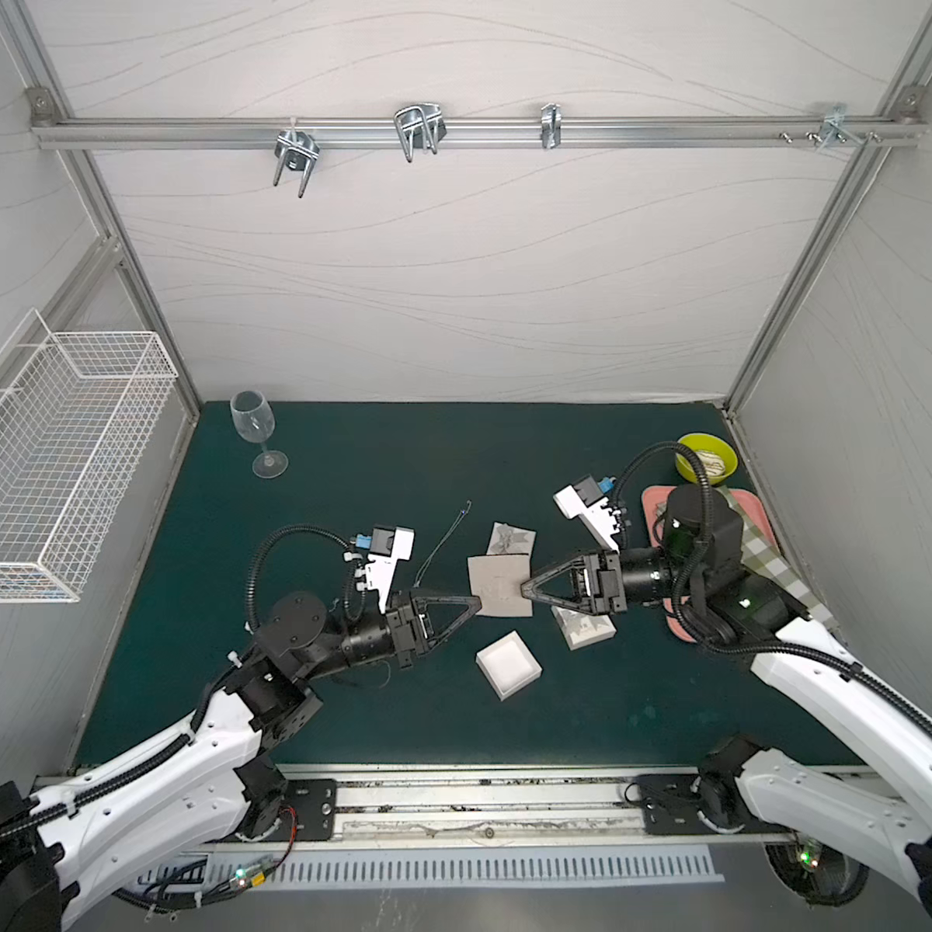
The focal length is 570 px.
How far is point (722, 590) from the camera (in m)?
0.592
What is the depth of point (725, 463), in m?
1.094
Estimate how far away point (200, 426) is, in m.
1.210
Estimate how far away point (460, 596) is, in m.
0.637
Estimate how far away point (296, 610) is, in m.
0.555
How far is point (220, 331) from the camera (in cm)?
111.1
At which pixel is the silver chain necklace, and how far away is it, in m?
(435, 551), 1.012 m
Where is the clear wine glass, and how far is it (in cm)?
(252, 412), 98.8 cm
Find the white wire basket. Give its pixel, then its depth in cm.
(20, 490), 70.1 cm
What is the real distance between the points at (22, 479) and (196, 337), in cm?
49.5
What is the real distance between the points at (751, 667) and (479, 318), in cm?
76.6
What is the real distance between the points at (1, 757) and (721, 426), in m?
1.334
